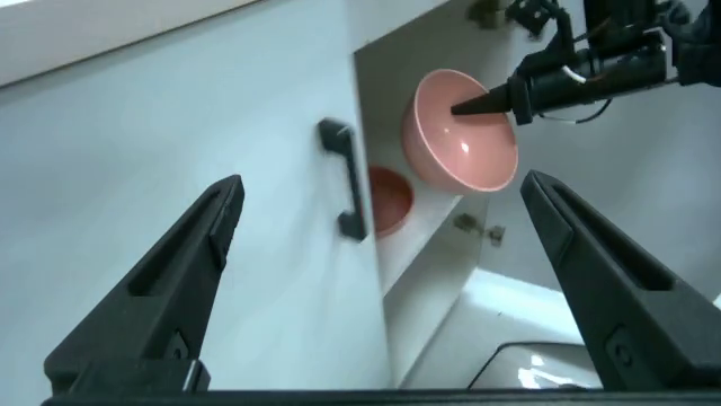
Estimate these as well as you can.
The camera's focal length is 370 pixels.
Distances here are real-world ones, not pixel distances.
Could you work out the distance between the point at column 23, row 230 and the point at column 287, row 232?
=> Approximately 0.129 m.
In terms of depth, which comes first from the camera: the point at column 459, row 355 or the point at column 287, row 232?
=> The point at column 287, row 232 is nearer the lens.
How distant is the point at column 514, row 332 from the point at column 459, row 355?
=> Just about 0.141 m.
Not the pixel distance, the real one: how far is the point at column 212, row 223 from the point at column 517, row 349?
=> Around 0.842 m.
I'd like the distance from the camera to the point at column 212, row 223.
=> I'd say 0.103 m.
